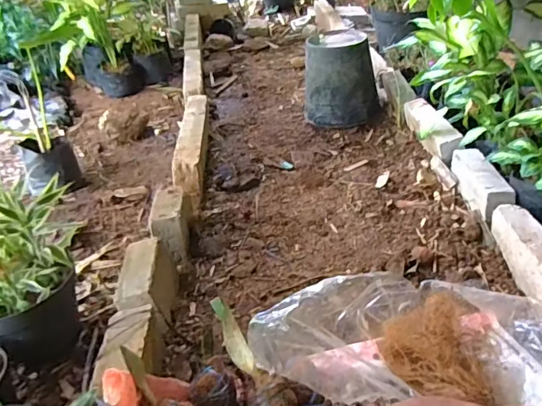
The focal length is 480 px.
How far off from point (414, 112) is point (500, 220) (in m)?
0.68

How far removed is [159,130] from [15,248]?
1.12 m

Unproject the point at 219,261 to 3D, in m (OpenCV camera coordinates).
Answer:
(-0.127, 0.147, 1.298)

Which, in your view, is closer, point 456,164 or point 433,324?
point 433,324

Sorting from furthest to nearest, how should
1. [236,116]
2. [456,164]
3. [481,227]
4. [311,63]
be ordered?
1. [236,116]
2. [311,63]
3. [456,164]
4. [481,227]

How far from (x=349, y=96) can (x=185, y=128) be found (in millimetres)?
637

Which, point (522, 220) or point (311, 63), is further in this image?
point (311, 63)

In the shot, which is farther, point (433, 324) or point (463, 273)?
point (463, 273)

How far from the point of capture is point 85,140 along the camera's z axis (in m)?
2.06

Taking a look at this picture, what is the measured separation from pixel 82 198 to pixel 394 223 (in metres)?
1.02

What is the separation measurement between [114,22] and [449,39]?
179.9 centimetres

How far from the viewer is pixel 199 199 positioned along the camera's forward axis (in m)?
1.49

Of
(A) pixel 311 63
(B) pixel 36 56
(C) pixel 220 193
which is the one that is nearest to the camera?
(C) pixel 220 193

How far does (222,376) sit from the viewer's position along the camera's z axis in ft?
2.96

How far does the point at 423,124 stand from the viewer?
5.148 feet

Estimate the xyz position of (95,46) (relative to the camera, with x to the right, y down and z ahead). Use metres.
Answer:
(-0.868, -0.786, 2.465)

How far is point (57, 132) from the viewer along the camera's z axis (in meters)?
2.10

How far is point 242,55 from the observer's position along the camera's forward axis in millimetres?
2820

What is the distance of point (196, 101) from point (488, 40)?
3.625 ft

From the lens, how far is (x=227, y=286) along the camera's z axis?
122.1 cm

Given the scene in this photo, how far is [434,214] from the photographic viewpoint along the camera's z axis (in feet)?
4.34

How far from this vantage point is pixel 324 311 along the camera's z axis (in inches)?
44.10

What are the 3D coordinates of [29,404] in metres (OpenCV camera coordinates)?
(-0.438, 0.364, 0.996)
